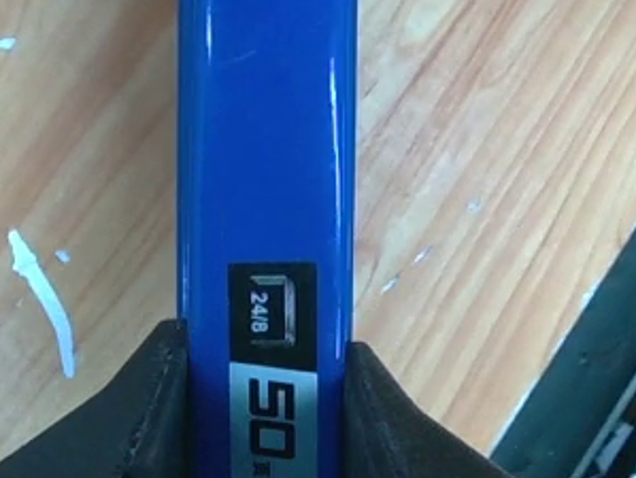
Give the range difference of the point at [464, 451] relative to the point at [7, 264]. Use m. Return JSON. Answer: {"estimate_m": -0.079}
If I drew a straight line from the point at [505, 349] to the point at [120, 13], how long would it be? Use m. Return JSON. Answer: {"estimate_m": 0.119}
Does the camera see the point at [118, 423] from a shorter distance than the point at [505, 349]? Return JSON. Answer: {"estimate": true}
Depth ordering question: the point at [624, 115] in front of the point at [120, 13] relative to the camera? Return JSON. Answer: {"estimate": false}
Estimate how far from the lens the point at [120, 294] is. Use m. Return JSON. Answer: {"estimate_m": 0.180}
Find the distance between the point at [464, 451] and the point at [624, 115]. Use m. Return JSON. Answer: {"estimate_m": 0.139}
